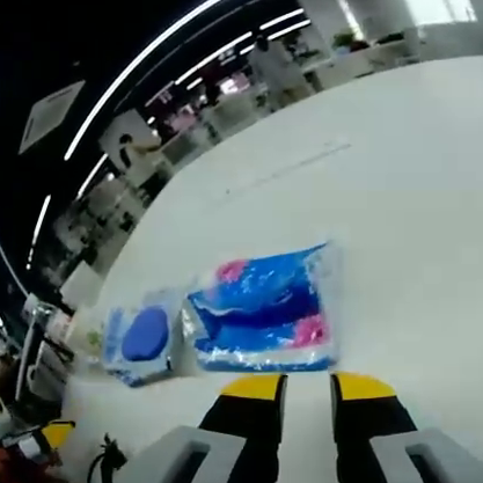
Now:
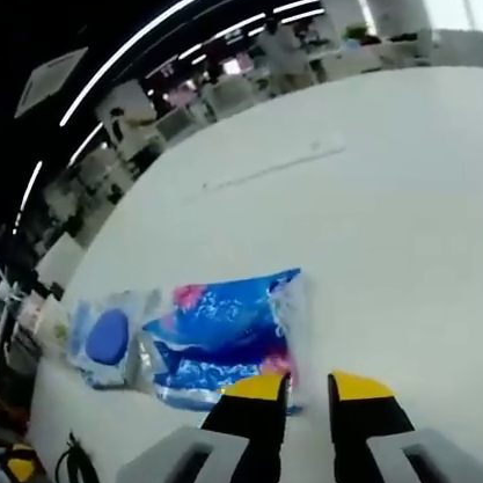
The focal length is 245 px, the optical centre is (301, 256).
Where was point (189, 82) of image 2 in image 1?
[188, 107]
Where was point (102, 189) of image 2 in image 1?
[113, 218]
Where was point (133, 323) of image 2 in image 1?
[172, 316]
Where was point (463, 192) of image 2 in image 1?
[456, 163]
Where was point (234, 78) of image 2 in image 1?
[234, 96]
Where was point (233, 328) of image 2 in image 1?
[270, 290]
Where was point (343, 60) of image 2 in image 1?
[336, 68]
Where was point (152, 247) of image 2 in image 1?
[181, 251]
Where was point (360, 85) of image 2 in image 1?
[355, 88]
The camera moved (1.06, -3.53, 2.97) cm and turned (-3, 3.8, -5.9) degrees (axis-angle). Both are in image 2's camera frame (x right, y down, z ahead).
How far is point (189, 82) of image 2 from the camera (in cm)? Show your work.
Match in image 1: (188, 107)
Lens distortion: too large to triangulate
Estimated depth ≈ 227.5 cm
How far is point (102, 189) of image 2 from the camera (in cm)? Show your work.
Match in image 1: (113, 218)
Lens distortion: too large to triangulate
Estimated depth ≈ 294.4 cm
